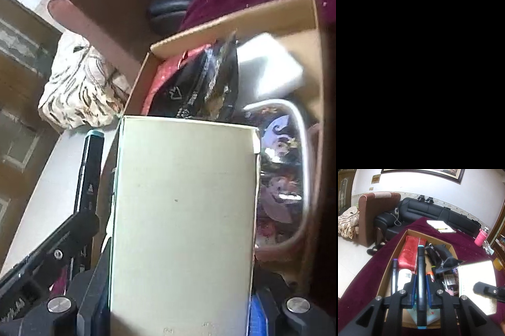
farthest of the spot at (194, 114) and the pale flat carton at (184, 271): The spot at (194, 114).
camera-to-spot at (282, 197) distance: 16.0 cm.
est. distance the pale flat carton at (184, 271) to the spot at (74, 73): 231.0 cm.
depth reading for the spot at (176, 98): 20.7 cm.
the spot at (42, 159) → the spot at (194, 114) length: 301.9 cm.
